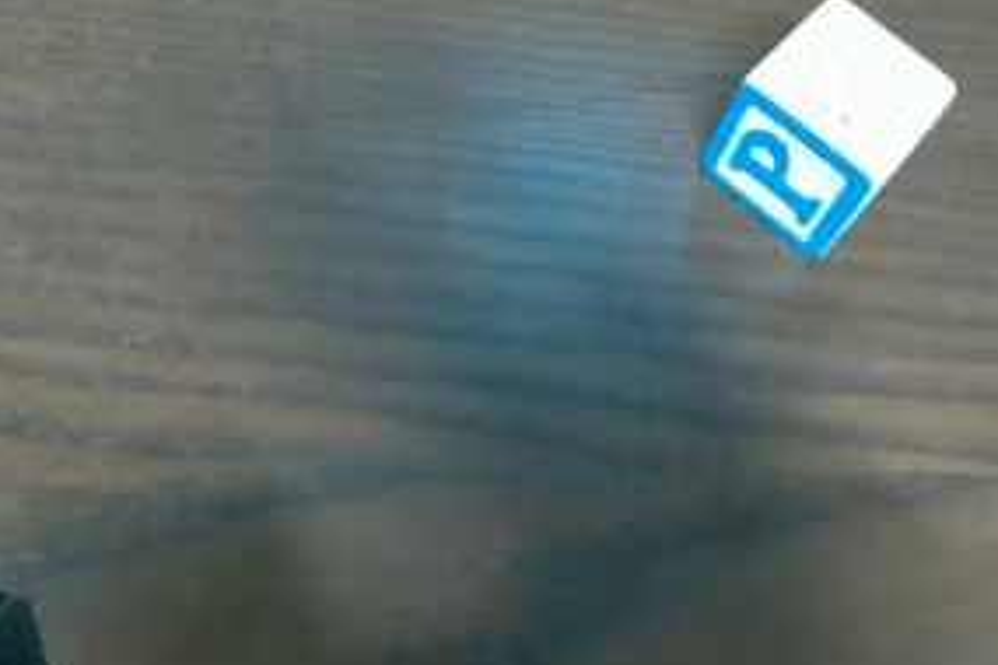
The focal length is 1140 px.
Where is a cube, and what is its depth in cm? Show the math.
Position in the image: (842, 99)
Endpoints: (749, 209), (896, 35)
Apparent span = √((896 - 749)² + (209 - 35)²) = 228 px
Physical span ≈ 4.2 cm
Depth = focal length · physical span / apparent span = 1140 · 4.2 / 228 = 21.0 cm
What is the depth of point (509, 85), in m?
0.23
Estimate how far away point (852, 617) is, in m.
0.19
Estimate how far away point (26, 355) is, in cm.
18.5
